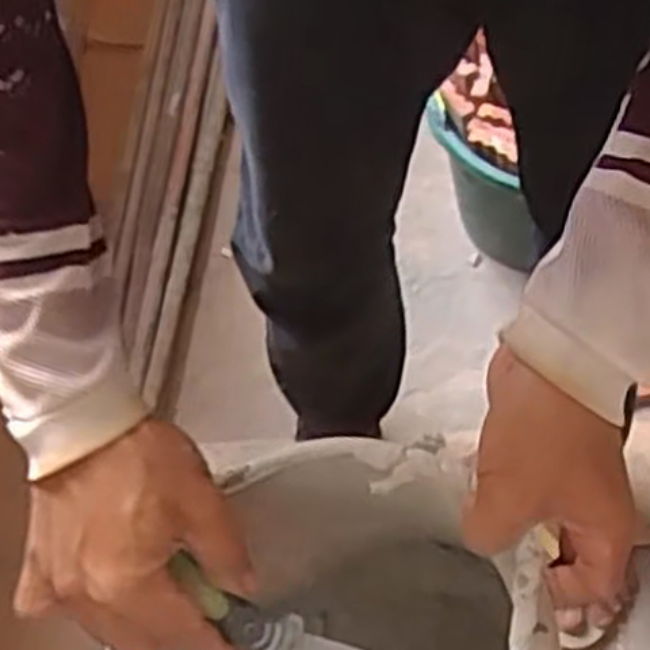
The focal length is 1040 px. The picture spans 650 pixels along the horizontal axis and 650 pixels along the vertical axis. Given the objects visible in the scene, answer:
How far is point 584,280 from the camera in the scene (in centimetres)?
41.7

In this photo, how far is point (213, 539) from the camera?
472 millimetres

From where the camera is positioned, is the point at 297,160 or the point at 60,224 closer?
the point at 60,224

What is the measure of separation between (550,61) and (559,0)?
2.22 inches

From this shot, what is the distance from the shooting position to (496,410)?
1.423ft

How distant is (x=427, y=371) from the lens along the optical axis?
4.128 ft

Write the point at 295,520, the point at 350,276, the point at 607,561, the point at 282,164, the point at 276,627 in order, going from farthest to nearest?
the point at 350,276 → the point at 282,164 → the point at 295,520 → the point at 276,627 → the point at 607,561

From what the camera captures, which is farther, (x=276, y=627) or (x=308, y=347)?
(x=308, y=347)

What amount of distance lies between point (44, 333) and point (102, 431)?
0.156 feet

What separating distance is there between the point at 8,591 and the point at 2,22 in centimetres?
92.5

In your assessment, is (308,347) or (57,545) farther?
(308,347)

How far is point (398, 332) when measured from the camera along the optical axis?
1019mm

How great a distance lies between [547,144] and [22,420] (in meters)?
0.501

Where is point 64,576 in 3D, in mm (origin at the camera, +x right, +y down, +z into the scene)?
(-114, 111, 465)

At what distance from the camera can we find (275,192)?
0.791 metres

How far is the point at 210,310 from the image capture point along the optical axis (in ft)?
4.499

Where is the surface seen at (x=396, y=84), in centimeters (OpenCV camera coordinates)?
(5.2, -17.1, 75.9)

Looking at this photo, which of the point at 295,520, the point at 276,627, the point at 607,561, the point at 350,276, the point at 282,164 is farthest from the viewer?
the point at 350,276

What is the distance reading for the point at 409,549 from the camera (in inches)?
24.30

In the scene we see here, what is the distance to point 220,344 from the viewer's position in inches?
53.17

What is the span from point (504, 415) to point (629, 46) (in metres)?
0.445

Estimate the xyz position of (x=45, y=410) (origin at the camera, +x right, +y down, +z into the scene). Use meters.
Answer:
(-0.117, 0.037, 0.452)

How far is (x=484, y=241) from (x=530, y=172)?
48.5 cm
